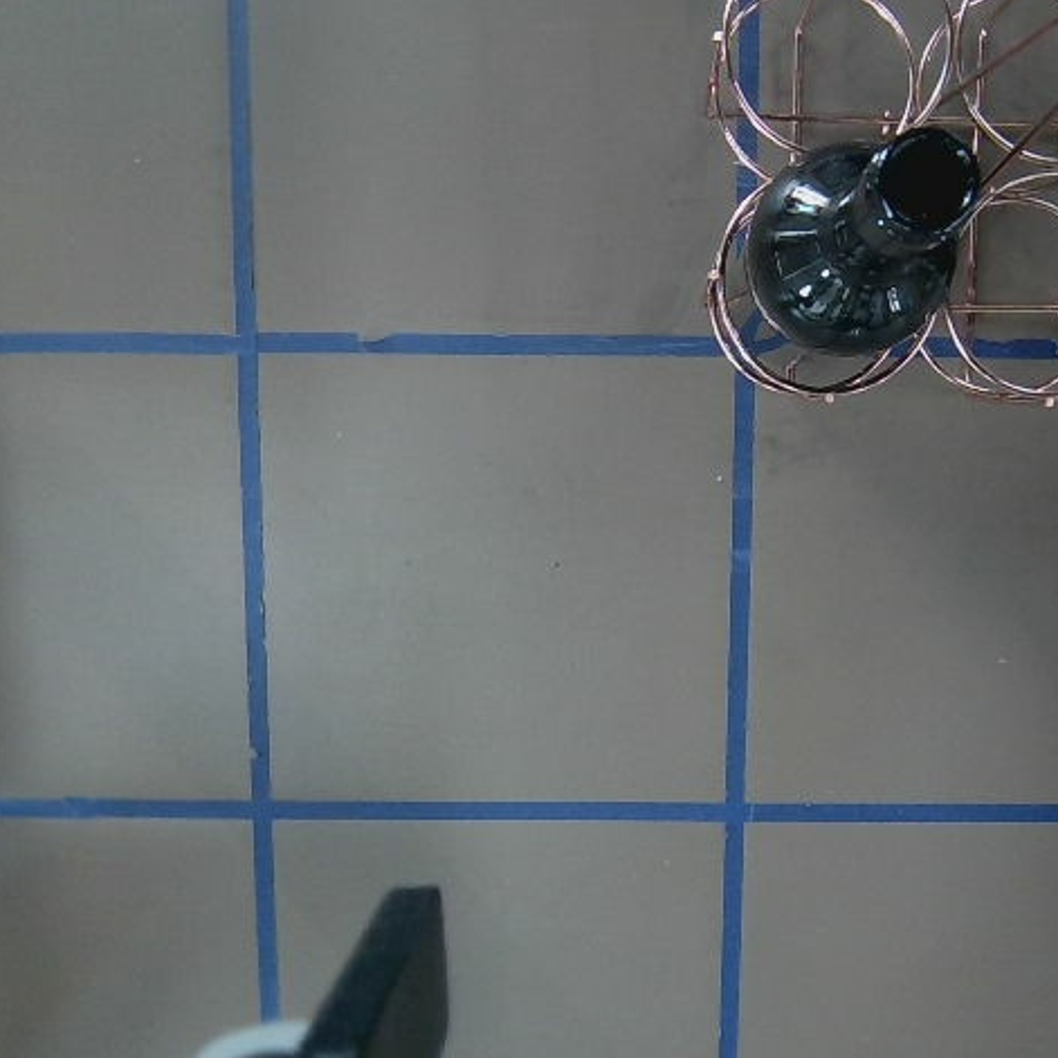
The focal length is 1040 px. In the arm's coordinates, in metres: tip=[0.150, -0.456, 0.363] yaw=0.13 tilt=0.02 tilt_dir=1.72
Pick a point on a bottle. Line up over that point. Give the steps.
Bottle: pixel (818, 288)
Going straight down, the gripper lands at: (704, 583)
Gap right in the image ~ 0.036 m
Gap up in the image ~ 0.120 m
Image right, in the arm's axes = (cos(yaw), sin(yaw)) = (cos(0.13), sin(0.13)) = (0.992, 0.130)
Image up, in the arm's axes = (-sin(yaw), cos(yaw)) = (-0.130, 0.992)
Move = gap right * image right + gap up * image up = 0.036 * (0.992, 0.130) + 0.120 * (-0.130, 0.992) = (0.020, 0.124) m
Target = tip + move = (0.150, -0.456) + (0.020, 0.124) = (0.170, -0.332) m
Distance to move = sqrt(0.020**2 + 0.124**2) = 0.126 m
Lined up already (within 0.02 m)? 0.126 >= 0.02, so no
